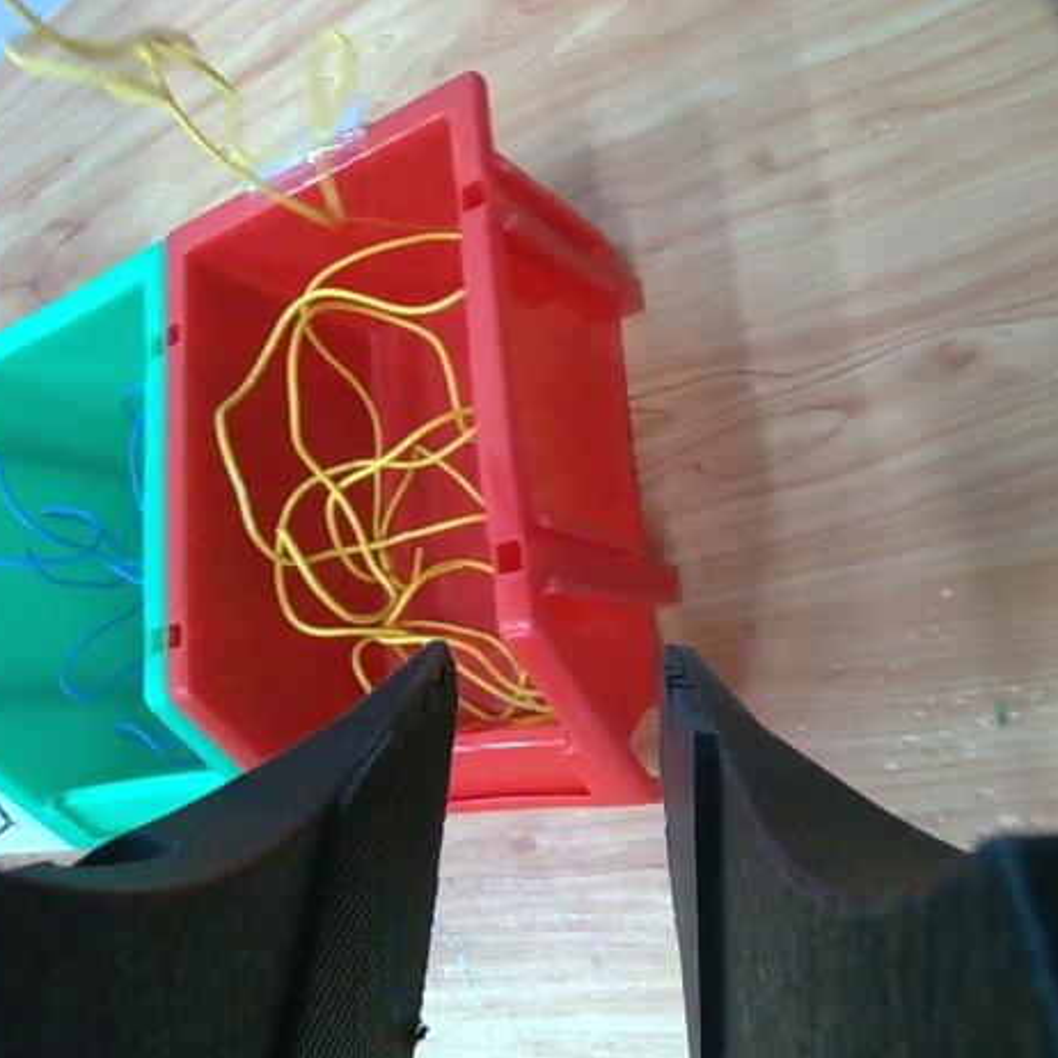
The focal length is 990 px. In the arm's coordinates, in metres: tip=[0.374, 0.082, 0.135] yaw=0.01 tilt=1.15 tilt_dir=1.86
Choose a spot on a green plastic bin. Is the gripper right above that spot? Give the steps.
Green plastic bin: at (85, 763)
Spot straight below the gripper: (831, 699)
Offset right in the image ≈ -0.263 m
Offset up in the image ≈ -0.019 m
Image right, in the arm's axes = (cos(yaw), sin(yaw)) = (cos(0.01), sin(0.01)) = (1.000, 0.010)
Image up, in the arm's axes = (-sin(yaw), cos(yaw)) = (-0.010, 1.000)
Move = offset right · image right + offset up · image up = -0.263 · (1.000, 0.010) + (-0.019) · (-0.010, 1.000) = (-0.263, -0.022) m
Target = tip + move = (0.374, 0.082) + (-0.263, -0.022) = (0.111, 0.060) m
Distance to move = √((-0.263)² + (-0.022)²) = 0.264 m
Lined up (within 0.02 m)? 0.264 ≥ 0.02, so no
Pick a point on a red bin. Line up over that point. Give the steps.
Red bin: at (262, 683)
Spot straight below the gripper: (831, 699)
Offset right in the image ≈ -0.148 m
Offset up in the image ≈ 0.005 m
Image right, in the arm's axes = (cos(yaw), sin(yaw)) = (cos(0.01), sin(0.01)) = (1.000, 0.010)
Image up, in the arm's axes = (-sin(yaw), cos(yaw)) = (-0.010, 1.000)
Move = offset right · image right + offset up · image up = -0.148 · (1.000, 0.010) + 0.005 · (-0.010, 1.000) = (-0.148, 0.004) m
Target = tip + move = (0.374, 0.082) + (-0.148, 0.004) = (0.226, 0.086) m
Distance to move = √((-0.148)² + 0.004²) = 0.148 m
Lined up already (within 0.02 m)? 0.148 ≥ 0.02, so no
